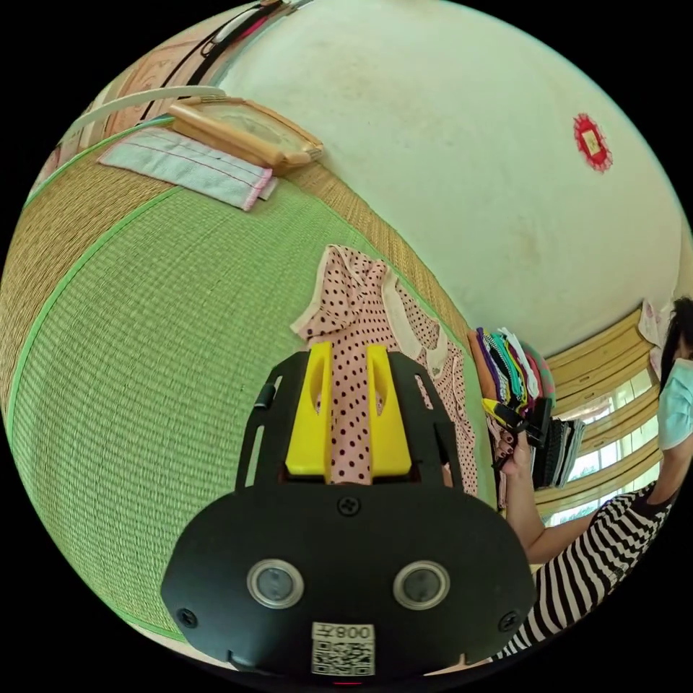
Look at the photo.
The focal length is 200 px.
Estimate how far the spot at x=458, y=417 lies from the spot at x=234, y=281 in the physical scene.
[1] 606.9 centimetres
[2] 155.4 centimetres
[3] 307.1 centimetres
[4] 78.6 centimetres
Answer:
4
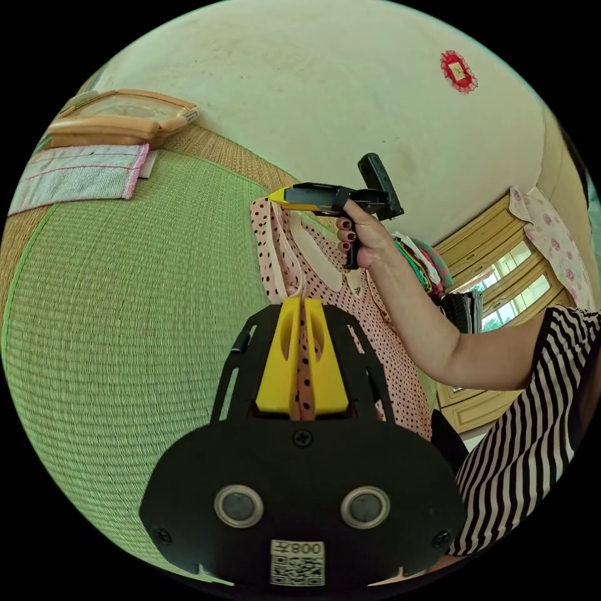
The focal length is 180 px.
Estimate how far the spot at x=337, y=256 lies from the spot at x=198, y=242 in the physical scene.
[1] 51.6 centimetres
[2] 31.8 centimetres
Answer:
1
